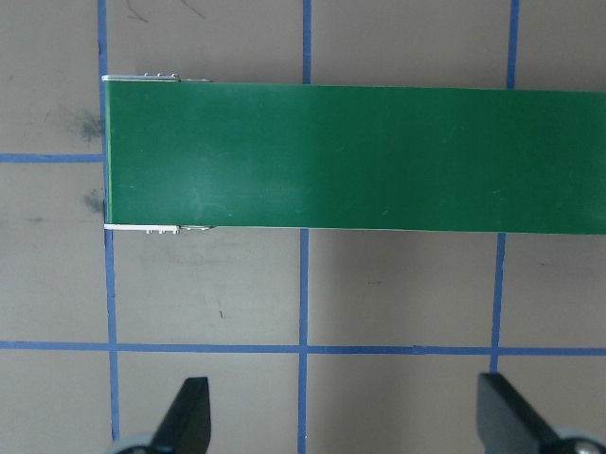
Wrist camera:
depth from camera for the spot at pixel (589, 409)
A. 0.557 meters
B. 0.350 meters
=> A.
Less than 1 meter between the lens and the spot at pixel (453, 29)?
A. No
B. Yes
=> B.
